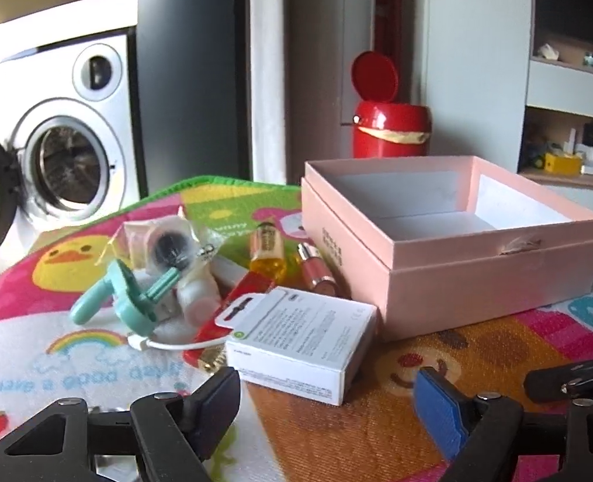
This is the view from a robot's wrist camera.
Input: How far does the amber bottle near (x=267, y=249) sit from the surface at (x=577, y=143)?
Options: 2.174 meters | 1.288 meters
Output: 2.174 meters
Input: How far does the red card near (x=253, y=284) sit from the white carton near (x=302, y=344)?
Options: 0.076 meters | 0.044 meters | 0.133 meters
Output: 0.076 meters
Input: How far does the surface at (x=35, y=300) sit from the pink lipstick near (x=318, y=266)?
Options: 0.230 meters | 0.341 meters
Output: 0.230 meters
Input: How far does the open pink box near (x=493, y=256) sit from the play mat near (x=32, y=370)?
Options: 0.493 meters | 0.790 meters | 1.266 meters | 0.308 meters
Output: 0.308 meters
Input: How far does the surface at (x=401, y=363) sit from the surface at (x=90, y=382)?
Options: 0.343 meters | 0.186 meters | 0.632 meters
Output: 0.186 meters
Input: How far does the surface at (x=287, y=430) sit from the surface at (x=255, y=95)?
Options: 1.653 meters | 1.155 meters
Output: 1.155 meters
